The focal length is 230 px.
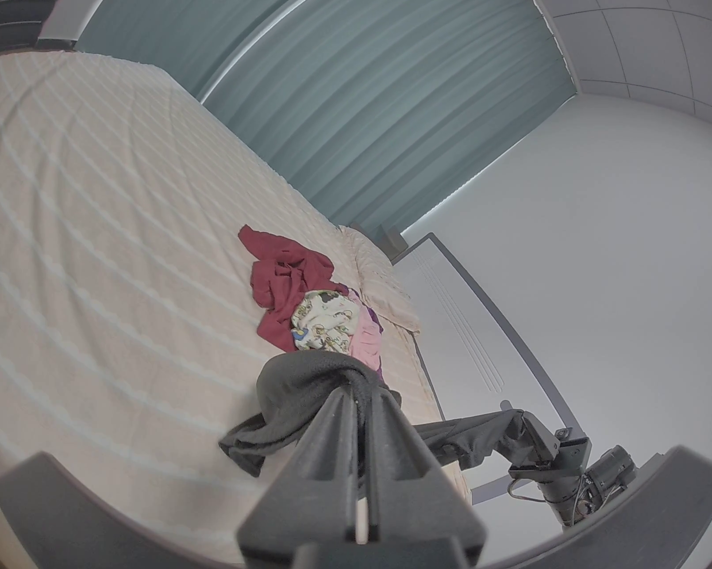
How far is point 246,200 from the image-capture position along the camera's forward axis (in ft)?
2.420

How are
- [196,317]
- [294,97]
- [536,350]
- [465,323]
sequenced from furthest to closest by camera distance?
[294,97] > [465,323] > [536,350] > [196,317]

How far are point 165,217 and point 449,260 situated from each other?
4.417ft

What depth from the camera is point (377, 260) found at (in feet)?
4.361

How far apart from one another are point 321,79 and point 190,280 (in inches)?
59.56

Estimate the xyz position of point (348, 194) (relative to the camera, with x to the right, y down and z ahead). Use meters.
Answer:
(-0.055, -0.687, 1.671)

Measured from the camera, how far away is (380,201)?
1.745 metres

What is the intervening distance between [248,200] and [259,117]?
38.67 inches

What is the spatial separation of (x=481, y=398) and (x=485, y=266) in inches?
27.02

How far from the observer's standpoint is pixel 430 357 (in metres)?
1.048

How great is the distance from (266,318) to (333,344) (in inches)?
6.87

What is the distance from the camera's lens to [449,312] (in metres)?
1.121

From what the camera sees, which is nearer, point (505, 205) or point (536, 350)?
point (536, 350)

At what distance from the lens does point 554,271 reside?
2.766 feet

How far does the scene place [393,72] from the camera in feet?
3.759

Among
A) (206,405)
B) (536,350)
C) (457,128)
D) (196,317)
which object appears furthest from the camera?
(457,128)

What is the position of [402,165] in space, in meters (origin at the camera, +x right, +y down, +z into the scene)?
(0.348, -0.893, 1.569)

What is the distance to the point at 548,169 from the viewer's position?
1.129 metres

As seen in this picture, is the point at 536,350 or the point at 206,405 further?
the point at 536,350

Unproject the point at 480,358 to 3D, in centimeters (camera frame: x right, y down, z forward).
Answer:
(52.8, 32.1, 88.1)

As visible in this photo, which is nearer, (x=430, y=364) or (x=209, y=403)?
(x=209, y=403)

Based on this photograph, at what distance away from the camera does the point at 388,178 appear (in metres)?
1.629

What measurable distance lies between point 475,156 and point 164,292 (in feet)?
6.767
